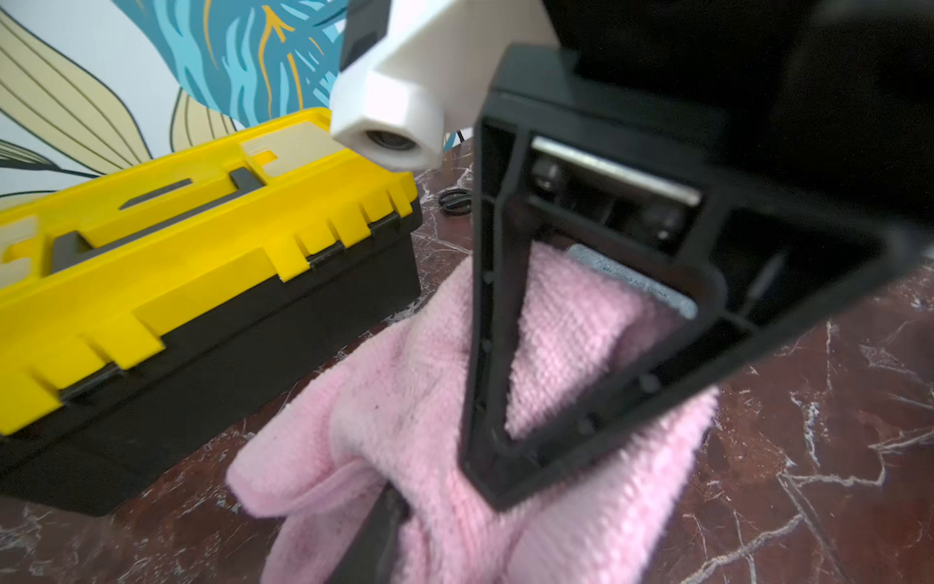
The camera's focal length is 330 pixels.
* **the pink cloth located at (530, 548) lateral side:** right
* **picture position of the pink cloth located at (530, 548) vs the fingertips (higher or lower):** lower
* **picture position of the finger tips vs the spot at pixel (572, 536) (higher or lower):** higher
